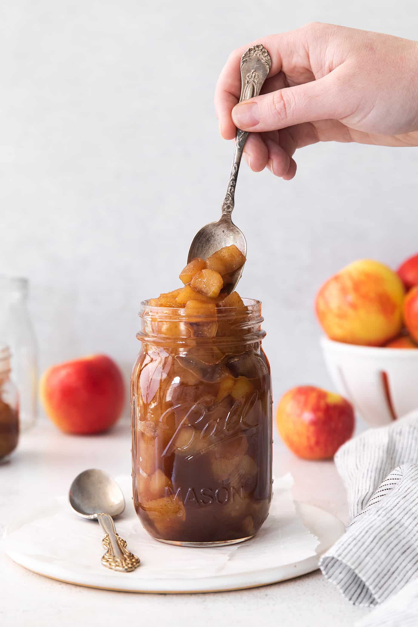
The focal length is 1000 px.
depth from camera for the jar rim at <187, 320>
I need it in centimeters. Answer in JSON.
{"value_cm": 51.2}
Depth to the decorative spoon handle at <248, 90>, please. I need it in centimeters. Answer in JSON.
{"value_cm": 59.2}
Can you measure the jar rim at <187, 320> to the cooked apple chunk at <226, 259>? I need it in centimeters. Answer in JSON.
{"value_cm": 3.9}
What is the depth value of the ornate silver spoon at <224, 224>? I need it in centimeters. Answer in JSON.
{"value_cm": 56.8}
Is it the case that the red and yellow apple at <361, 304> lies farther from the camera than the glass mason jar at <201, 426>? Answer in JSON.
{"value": true}
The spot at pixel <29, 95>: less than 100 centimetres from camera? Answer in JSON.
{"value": true}
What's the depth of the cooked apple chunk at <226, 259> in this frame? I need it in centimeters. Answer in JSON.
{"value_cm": 52.5}
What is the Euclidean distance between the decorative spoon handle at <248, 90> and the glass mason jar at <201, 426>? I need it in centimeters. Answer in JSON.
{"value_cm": 20.8}
